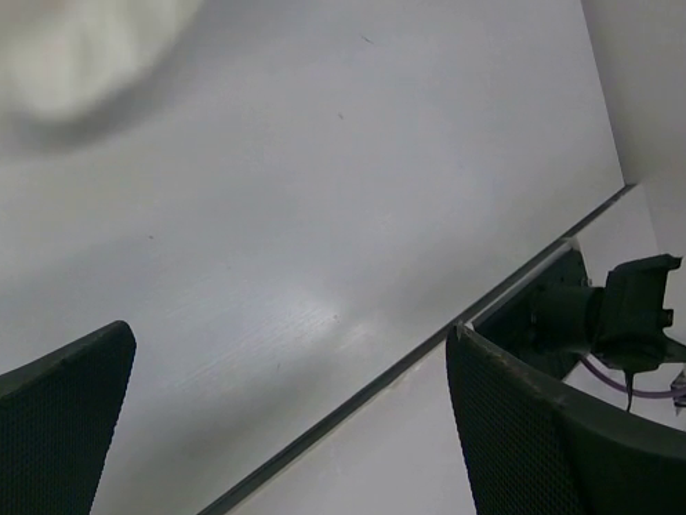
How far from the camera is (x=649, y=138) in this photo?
2.276 feet

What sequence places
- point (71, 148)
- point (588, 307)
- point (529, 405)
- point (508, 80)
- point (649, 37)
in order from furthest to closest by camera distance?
point (649, 37), point (508, 80), point (588, 307), point (71, 148), point (529, 405)

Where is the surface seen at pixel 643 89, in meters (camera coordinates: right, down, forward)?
(0.361, -0.202, 0.675)

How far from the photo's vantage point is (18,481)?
0.284ft

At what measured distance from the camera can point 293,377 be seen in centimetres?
37.1

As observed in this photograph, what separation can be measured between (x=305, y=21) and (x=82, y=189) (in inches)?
8.14

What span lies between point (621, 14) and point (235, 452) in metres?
0.652

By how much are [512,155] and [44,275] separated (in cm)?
44.3

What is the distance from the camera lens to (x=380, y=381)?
42.2 centimetres

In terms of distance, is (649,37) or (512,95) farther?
(649,37)

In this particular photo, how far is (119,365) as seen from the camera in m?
0.134

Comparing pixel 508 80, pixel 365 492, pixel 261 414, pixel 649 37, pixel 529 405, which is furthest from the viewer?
pixel 649 37

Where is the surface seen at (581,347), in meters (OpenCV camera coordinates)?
(0.217, 0.082, 0.505)

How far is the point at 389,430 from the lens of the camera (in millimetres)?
417

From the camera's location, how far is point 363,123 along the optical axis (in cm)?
42.7

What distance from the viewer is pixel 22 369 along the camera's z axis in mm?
102

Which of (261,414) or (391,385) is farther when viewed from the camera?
(391,385)

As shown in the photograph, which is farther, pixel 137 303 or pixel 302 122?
pixel 302 122

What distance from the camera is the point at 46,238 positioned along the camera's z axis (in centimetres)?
27.6

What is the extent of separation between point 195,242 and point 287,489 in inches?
6.88

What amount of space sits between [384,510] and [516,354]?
198 mm

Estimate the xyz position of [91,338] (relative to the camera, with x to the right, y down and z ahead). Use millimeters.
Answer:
(-59, 19, 124)

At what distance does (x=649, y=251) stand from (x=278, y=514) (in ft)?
1.985
